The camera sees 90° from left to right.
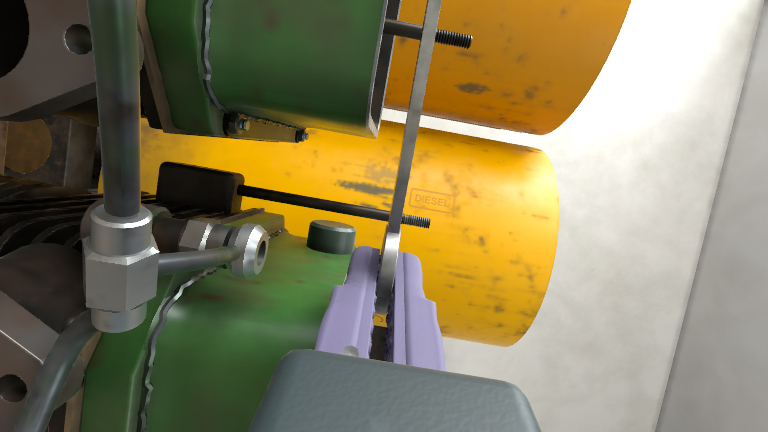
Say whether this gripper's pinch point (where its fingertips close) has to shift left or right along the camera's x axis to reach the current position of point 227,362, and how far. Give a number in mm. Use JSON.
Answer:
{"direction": "left", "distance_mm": 56}

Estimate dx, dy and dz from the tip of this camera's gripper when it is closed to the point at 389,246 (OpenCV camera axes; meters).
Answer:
(0.002, -0.011, -0.030)

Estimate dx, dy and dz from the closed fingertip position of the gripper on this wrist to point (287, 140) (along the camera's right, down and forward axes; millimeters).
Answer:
(-69, -76, 106)

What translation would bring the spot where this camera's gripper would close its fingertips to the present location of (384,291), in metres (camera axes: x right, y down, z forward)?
(0.000, 0.004, -0.031)

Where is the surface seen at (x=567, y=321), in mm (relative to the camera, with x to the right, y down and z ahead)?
(1225, 704, 2573)

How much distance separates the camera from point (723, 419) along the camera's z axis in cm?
219.1

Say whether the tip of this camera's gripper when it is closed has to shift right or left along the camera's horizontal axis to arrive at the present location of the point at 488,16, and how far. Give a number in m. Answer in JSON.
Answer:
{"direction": "right", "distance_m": 0.178}

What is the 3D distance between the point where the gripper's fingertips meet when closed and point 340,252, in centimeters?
10.3

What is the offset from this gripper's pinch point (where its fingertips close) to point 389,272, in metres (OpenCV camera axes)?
(0.002, -0.002, -0.033)

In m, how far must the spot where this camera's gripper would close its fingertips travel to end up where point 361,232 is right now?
0.57

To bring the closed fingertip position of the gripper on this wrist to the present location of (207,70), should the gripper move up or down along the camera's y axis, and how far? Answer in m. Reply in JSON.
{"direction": "up", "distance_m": 0.074}

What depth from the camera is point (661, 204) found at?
8.232 feet

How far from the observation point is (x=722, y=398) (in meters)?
2.22

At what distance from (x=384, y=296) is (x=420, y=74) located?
0.253ft

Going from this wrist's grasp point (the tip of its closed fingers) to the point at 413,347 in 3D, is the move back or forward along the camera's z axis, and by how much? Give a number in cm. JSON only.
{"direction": "back", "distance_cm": 6.5}

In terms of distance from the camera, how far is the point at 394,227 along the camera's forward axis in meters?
0.14

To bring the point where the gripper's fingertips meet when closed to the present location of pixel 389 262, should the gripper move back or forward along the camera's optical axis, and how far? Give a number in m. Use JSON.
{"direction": "back", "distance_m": 0.032}

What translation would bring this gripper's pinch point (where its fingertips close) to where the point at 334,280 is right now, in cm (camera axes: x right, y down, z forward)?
(-2.6, 1.2, 3.5)
